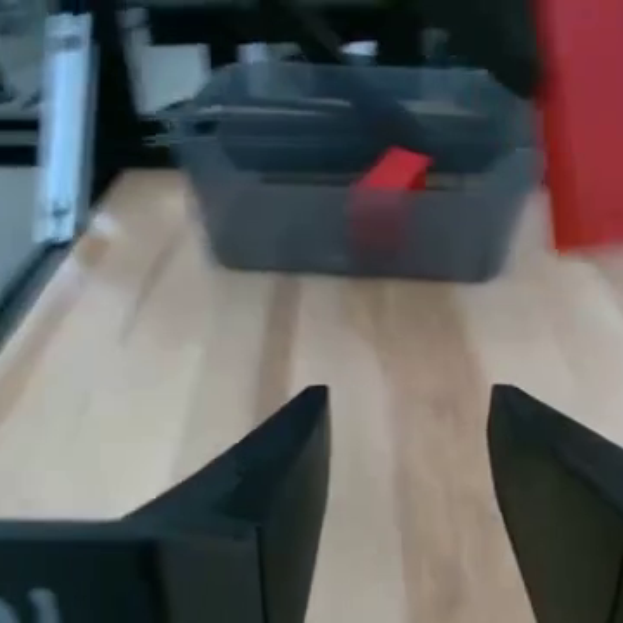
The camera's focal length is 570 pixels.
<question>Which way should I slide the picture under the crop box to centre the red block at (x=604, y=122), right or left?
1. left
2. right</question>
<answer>1.</answer>
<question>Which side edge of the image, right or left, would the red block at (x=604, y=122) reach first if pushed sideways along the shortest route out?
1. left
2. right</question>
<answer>2.</answer>
